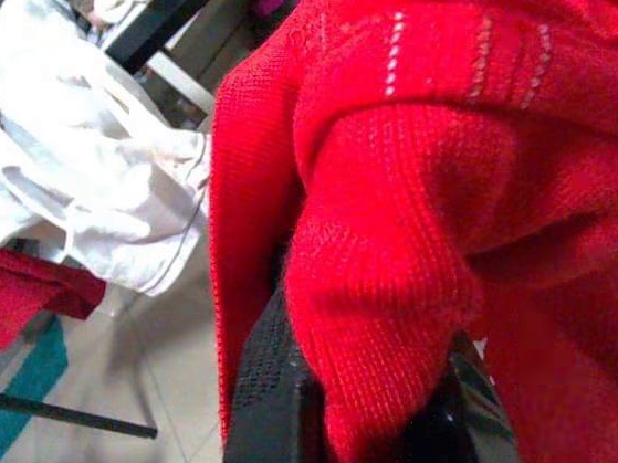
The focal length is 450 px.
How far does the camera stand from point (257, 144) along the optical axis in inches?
3.07

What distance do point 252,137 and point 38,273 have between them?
51.0cm

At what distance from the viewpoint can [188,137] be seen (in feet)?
1.074

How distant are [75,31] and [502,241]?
38.4cm

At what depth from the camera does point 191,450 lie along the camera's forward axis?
3.317ft

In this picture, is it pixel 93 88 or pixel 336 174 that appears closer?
pixel 336 174

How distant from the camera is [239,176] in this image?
78 millimetres

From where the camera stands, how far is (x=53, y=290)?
19.61 inches

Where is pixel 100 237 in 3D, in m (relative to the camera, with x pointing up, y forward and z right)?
(-0.005, 0.360, -0.170)

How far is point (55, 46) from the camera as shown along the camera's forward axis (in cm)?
33.3

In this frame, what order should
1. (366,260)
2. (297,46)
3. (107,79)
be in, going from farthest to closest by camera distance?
(107,79)
(297,46)
(366,260)

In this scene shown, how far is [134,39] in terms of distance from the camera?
337 millimetres

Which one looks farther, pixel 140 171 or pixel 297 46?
pixel 140 171

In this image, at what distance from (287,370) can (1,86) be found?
411 mm

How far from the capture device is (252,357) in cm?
6.5

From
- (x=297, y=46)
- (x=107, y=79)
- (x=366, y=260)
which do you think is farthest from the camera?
(x=107, y=79)

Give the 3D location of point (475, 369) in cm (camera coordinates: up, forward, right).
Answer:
(-2.1, 6.6, 2.5)

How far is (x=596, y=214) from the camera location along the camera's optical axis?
0.204 ft

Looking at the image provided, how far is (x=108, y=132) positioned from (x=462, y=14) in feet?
1.186

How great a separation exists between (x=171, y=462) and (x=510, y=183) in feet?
3.827

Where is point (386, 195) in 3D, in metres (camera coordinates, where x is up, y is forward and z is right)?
(0.004, 0.052, 0.009)

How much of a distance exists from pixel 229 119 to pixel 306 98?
0.020m
